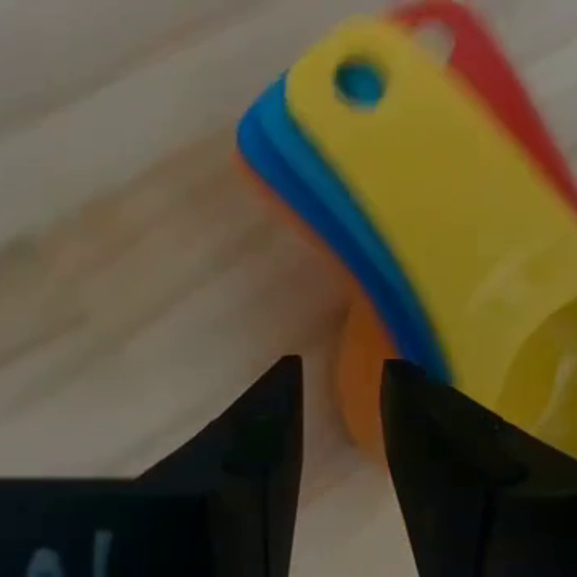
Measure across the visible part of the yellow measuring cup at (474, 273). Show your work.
True size ≈ 3.6 cm
Edge pixels: (431, 318), (554, 192)
Apparent size = √((554 − 431)² + (318 − 192)²) = 176 px
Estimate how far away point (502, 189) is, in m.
0.101
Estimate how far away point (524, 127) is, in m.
0.112
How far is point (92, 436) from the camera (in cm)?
14.1
